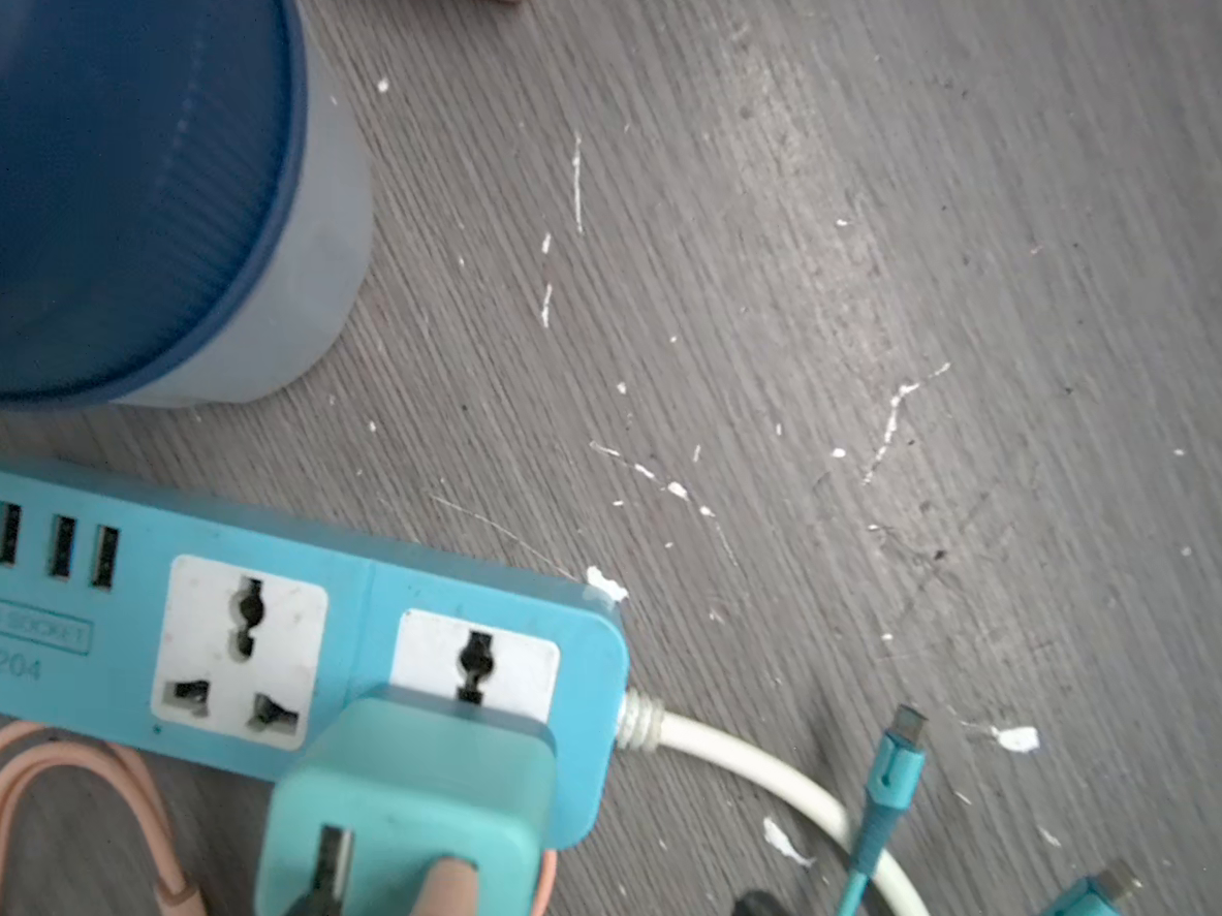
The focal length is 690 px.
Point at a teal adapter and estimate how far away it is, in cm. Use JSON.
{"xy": [432, 776], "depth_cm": 10.0}
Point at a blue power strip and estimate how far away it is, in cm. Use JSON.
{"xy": [107, 607], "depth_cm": 14.2}
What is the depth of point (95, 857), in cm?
18.2
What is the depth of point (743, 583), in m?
0.165
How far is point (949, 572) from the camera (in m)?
0.162
